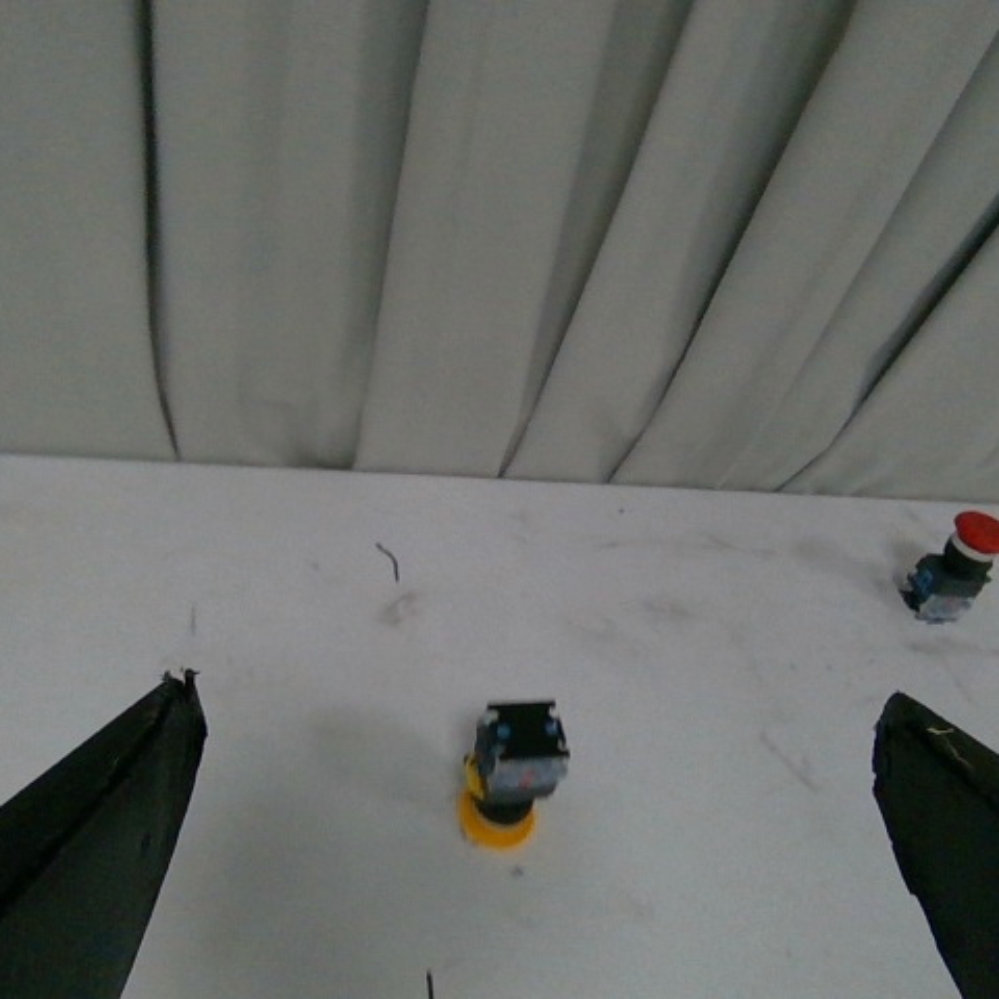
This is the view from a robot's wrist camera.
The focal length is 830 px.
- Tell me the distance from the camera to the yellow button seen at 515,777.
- 35.9cm
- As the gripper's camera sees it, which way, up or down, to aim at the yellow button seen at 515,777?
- Down
